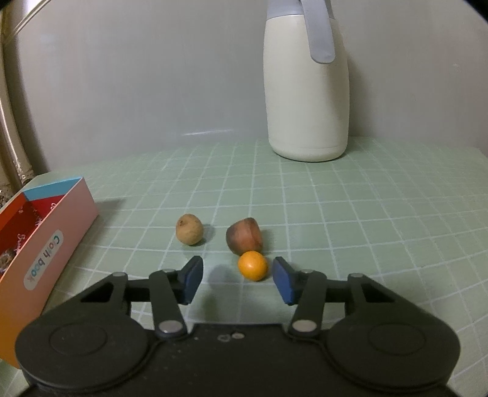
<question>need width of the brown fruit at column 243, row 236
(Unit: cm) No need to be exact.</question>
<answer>About 3 centimeters.</answer>
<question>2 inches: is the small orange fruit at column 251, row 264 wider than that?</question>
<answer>Nope.</answer>
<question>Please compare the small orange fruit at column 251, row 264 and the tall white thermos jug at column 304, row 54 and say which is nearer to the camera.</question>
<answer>The small orange fruit.</answer>
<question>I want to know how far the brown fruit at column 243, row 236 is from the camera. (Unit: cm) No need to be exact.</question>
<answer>About 17 centimeters.</answer>
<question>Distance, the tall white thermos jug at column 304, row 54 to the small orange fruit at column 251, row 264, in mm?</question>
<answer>About 246 millimeters.</answer>
